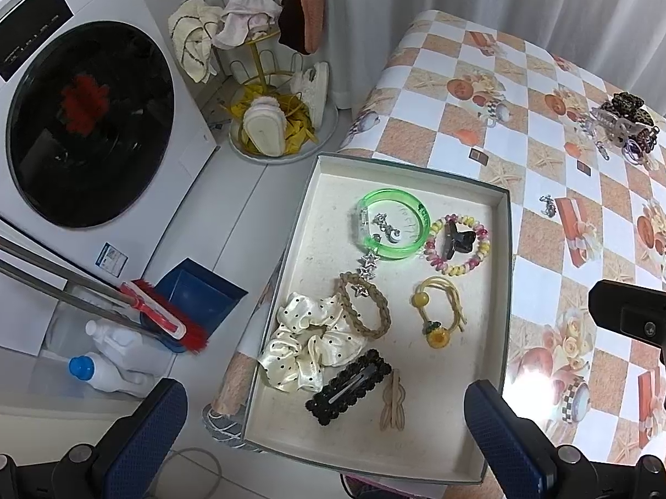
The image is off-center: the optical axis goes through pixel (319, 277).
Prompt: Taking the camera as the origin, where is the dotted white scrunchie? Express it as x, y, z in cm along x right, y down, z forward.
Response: [-2.2, 5.1, 29.0]

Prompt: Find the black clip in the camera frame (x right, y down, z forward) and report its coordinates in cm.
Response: [2.2, 9.1, 29.0]

